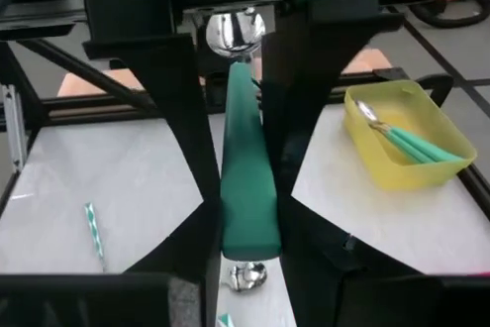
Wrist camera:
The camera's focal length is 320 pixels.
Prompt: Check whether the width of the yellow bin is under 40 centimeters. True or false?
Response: True

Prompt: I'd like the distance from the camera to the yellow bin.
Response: 56.4 centimeters

